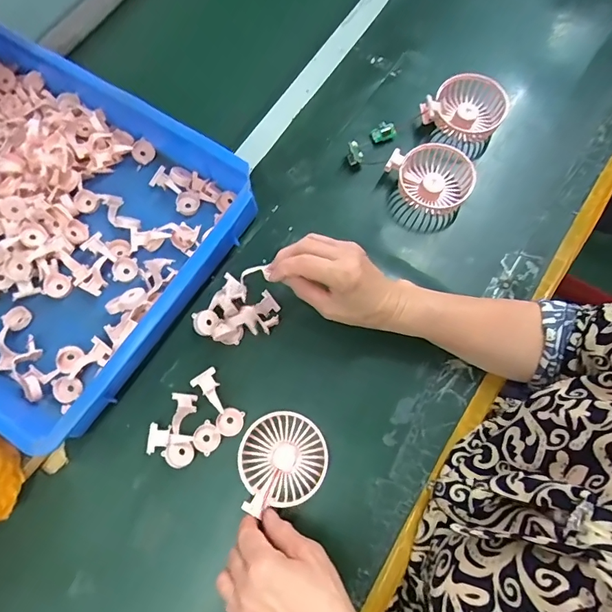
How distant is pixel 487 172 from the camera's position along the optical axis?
0.551 meters

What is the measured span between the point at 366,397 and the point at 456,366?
10.7cm

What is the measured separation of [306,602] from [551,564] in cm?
18.4

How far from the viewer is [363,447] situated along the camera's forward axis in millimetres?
482

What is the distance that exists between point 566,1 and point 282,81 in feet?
3.114

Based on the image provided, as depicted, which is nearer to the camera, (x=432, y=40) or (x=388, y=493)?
(x=388, y=493)

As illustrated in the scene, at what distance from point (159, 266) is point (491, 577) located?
1.399 feet

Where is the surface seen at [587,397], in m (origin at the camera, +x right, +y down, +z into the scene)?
(0.220, 0.072, 0.337)

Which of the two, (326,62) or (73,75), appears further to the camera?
(326,62)

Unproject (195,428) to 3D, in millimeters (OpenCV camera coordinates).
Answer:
(-120, 133, 470)

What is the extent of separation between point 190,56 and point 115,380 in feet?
4.504

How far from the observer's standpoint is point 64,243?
0.522m

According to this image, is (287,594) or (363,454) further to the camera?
(363,454)

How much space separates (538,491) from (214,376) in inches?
12.87

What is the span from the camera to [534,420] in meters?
0.360

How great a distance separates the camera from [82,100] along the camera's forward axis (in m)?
0.592

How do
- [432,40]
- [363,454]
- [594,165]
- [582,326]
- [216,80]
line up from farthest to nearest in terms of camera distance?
[216,80], [432,40], [594,165], [363,454], [582,326]

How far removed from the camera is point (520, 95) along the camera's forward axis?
587 mm

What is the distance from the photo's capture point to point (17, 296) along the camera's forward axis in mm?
510

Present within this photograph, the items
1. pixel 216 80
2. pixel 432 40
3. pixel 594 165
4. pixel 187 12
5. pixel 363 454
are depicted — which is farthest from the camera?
pixel 216 80

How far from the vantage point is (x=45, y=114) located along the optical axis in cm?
58.0

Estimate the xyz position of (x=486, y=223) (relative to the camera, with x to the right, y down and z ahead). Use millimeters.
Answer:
(222, -102, 531)

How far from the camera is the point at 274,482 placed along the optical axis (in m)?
0.445
